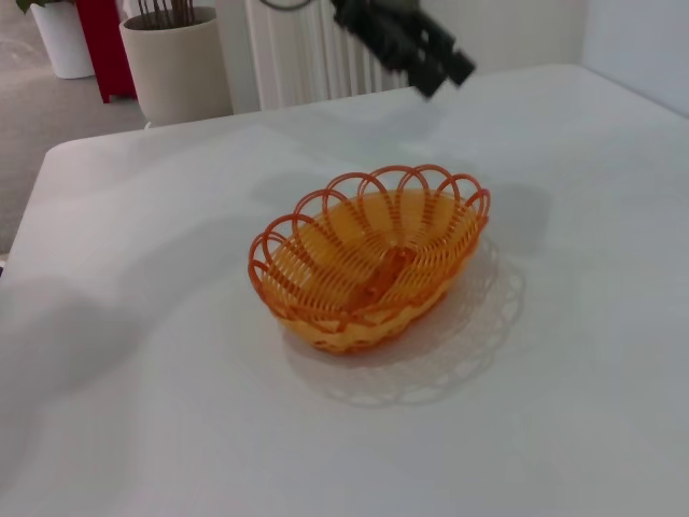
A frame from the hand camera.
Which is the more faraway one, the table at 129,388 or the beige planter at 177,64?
beige planter
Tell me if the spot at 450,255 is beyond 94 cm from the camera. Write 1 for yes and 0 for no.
0
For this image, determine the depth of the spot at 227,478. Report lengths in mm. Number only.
296
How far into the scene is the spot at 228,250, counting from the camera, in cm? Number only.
46.4
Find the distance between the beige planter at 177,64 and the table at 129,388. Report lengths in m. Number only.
1.482
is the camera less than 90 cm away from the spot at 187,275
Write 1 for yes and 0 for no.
1
